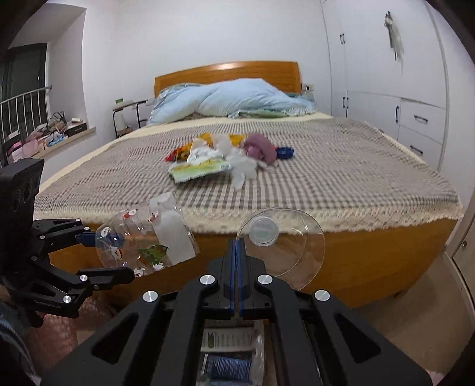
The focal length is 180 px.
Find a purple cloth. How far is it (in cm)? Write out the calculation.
Pixel: (258, 147)
Edge pixels: (244, 140), (276, 154)
Span in the image = sqrt((276 - 244)^2 + (154 - 140)^2) = 35 px
Real span ≈ 7.5 cm
Depth = focal length * real span / span in the image = 180 * 7.5 / 35 = 38.6 cm
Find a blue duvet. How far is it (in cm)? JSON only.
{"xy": [237, 99], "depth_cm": 117.9}
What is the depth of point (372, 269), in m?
0.275
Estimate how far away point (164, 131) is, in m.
1.106
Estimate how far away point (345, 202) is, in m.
0.249
